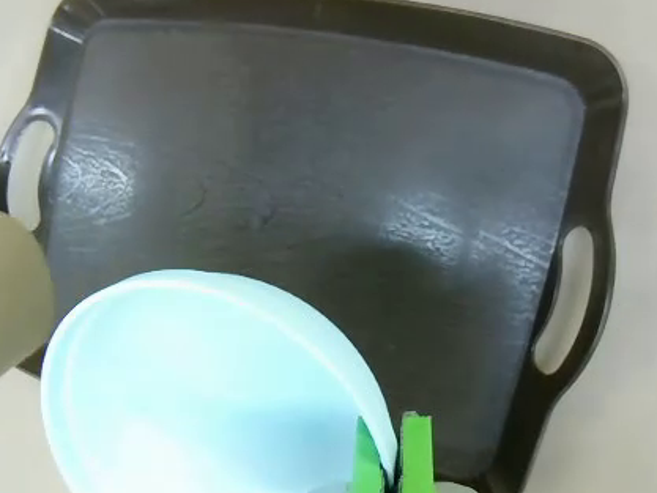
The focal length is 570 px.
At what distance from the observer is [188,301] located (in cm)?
15.2

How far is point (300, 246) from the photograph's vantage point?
1.148 ft

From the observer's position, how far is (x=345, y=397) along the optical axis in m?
0.154

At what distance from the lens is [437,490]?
0.115 meters

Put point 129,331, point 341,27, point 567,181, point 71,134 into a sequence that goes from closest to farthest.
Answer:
1. point 129,331
2. point 567,181
3. point 341,27
4. point 71,134

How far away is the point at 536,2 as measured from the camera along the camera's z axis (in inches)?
12.19

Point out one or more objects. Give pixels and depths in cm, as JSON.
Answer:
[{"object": "bowl", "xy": [189, 418], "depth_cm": 17.0}, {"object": "tray", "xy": [331, 197], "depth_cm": 34.4}]

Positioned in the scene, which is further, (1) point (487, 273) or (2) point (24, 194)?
(2) point (24, 194)

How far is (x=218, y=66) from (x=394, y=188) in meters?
0.143

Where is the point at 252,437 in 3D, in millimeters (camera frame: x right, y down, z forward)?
(-24, 58, 170)

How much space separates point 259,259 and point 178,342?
7.82 inches

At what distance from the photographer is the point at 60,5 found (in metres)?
0.373

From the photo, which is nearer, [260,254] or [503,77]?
[503,77]

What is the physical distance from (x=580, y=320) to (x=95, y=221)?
0.331m

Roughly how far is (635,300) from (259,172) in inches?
9.48

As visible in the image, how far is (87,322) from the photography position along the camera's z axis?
153 millimetres

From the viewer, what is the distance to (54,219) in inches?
15.87

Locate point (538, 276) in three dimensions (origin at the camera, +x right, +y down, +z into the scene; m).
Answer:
(0.120, 0.016, 0.312)
